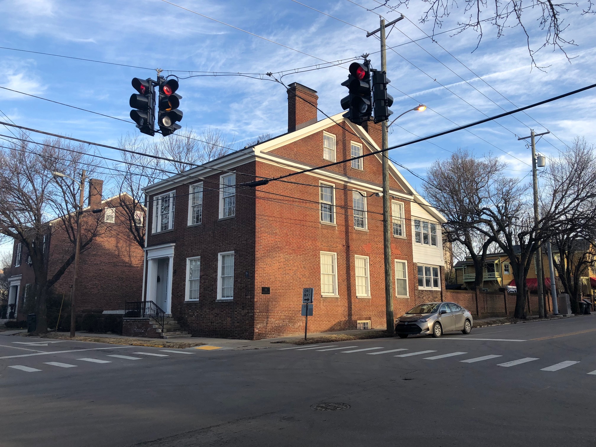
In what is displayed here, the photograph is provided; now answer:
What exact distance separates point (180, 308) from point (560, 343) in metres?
16.6

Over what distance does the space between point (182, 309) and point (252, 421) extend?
17.9 m

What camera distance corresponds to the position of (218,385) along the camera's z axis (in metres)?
8.85

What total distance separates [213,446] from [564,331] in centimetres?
2020

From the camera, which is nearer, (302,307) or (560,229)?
(302,307)

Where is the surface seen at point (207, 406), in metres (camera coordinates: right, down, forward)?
(-1.38, 2.80, 7.18)

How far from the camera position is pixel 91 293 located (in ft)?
121

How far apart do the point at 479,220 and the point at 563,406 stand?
26610 millimetres

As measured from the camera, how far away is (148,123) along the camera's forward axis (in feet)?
31.4

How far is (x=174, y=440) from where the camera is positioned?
5.54 m

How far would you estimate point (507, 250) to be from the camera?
3359 cm

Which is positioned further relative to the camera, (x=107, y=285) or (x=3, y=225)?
(x=107, y=285)

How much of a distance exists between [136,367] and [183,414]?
5.94 metres

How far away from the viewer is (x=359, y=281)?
82.1 ft

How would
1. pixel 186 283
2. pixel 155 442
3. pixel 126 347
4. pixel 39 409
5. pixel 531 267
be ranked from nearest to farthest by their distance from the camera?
pixel 155 442 → pixel 39 409 → pixel 126 347 → pixel 186 283 → pixel 531 267

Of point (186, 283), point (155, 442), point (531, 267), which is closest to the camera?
point (155, 442)

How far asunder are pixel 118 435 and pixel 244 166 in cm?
1656

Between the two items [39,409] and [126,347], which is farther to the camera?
[126,347]

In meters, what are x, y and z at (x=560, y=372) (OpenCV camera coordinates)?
(5.61, 3.19, 10.05)

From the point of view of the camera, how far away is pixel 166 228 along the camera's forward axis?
85.3 ft

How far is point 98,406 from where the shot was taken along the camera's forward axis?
7410mm

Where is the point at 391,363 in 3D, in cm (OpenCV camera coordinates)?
(228, 340, 1143)

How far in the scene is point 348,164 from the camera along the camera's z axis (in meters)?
25.4
